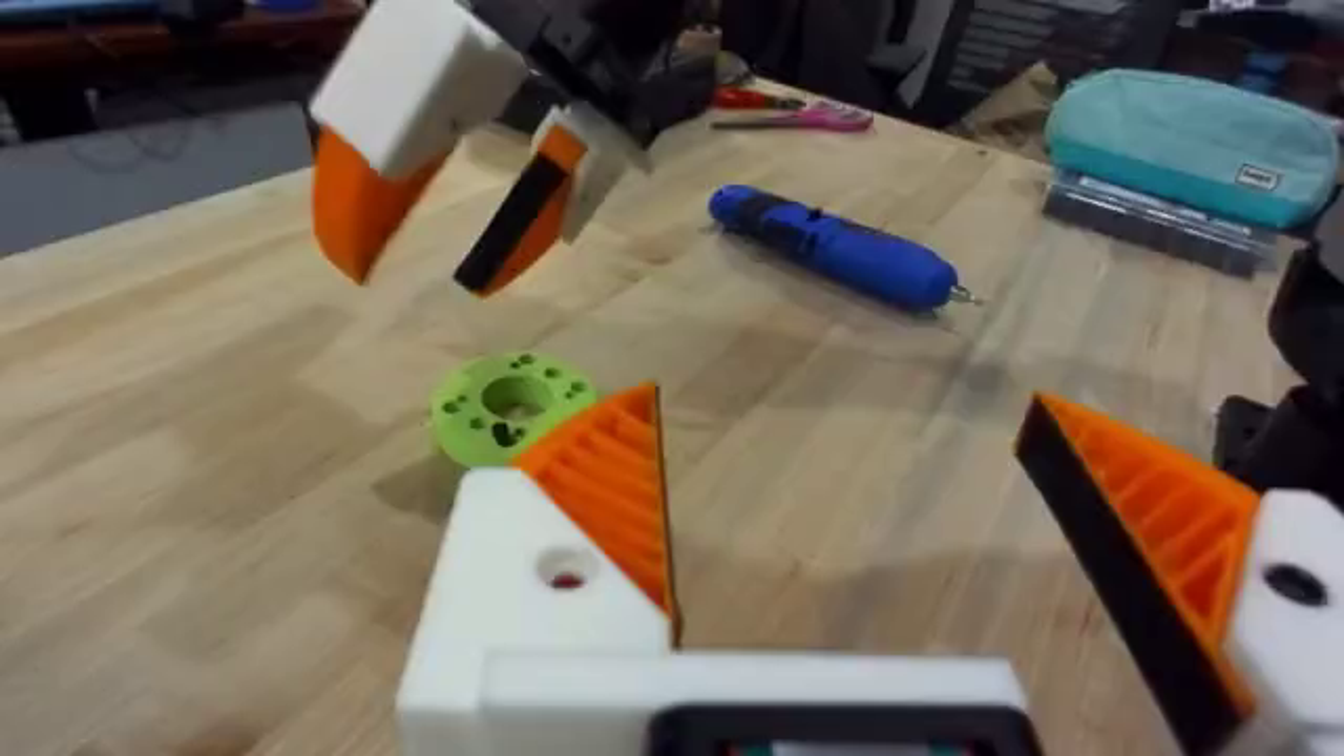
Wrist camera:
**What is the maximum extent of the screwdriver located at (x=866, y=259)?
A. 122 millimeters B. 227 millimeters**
B. 227 millimeters

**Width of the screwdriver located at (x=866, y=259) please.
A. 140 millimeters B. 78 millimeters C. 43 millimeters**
C. 43 millimeters

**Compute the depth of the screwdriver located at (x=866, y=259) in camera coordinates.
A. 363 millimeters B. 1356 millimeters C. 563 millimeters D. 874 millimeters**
C. 563 millimeters

